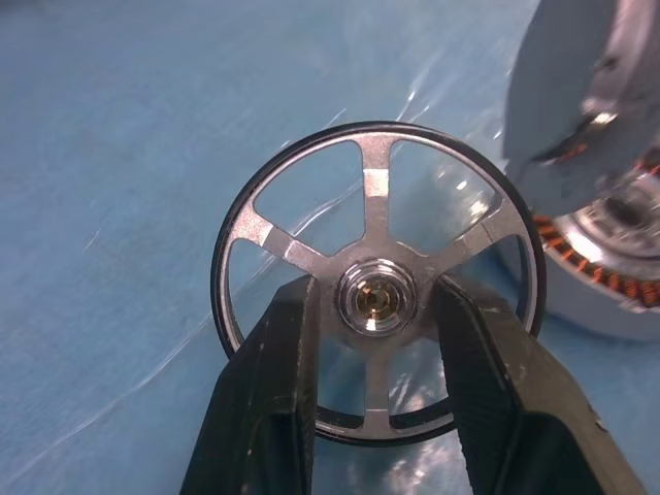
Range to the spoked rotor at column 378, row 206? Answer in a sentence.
In camera coordinates, the spoked rotor at column 378, row 206 has a depth of 9.5 cm.
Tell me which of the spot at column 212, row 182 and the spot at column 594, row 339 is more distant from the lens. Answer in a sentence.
Looking at the spot at column 212, row 182 and the spot at column 594, row 339, the one further back is the spot at column 212, row 182.
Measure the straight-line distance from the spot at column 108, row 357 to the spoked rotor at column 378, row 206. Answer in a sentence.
The Euclidean distance from the spot at column 108, row 357 to the spoked rotor at column 378, row 206 measures 11.5 cm.
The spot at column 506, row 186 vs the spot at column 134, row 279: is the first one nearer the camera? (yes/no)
yes
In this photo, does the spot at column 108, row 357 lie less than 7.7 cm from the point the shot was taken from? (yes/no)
no
